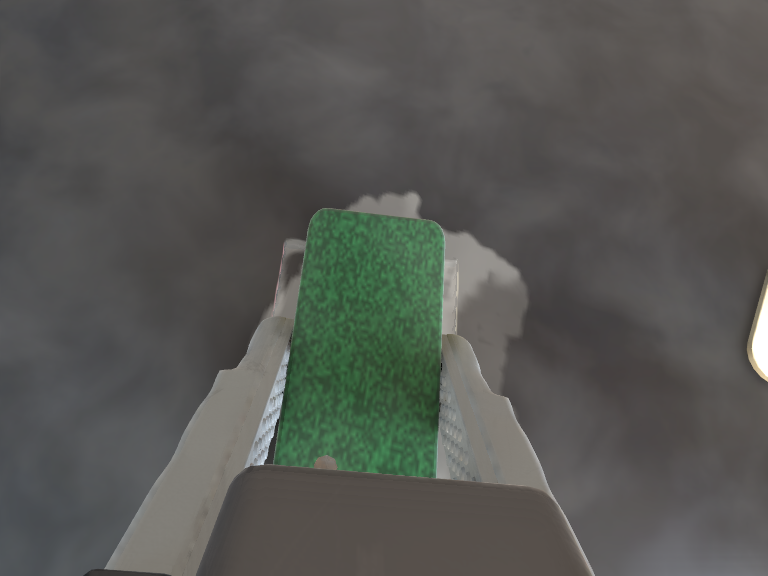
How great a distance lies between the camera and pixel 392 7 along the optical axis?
9.89 inches

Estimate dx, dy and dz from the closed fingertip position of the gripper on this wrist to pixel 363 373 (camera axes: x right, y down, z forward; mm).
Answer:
(1, 4, -23)

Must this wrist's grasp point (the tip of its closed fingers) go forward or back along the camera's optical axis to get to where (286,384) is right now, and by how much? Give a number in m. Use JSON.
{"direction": "back", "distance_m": 0.026}

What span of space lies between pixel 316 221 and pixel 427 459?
0.256ft

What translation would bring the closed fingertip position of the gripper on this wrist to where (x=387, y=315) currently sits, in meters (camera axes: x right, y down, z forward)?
(0.008, -0.012, -0.016)

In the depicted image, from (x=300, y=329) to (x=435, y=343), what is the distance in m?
0.039

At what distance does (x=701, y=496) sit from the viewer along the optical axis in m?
0.182

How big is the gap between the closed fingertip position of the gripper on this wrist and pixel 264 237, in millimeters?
66

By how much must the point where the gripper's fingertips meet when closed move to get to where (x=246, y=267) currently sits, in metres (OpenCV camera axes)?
(-0.046, -0.028, 0.028)

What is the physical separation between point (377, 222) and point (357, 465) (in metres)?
0.073

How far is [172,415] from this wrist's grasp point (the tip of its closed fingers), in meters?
0.070

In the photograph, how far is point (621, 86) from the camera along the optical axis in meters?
0.248

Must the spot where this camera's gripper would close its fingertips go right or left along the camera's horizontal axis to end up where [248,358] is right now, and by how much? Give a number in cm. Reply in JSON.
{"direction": "left", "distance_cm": 2.9}

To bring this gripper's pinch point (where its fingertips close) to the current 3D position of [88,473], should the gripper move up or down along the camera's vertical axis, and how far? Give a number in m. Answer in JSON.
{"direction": "down", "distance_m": 0.040}

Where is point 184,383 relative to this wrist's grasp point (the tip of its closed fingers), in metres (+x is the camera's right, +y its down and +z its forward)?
(-0.063, 0.013, 0.010)

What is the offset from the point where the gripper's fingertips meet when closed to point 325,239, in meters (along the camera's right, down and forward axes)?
(-0.012, -0.035, -0.009)

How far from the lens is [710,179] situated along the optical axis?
0.764ft

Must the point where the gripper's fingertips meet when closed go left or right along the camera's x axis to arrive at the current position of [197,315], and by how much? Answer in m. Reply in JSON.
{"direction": "left", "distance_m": 0.062}

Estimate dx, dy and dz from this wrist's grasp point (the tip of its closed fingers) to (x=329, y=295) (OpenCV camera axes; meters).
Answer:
(-0.010, -0.018, -0.016)

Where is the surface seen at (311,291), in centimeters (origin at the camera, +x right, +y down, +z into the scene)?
(-2.2, 0.1, 15.1)
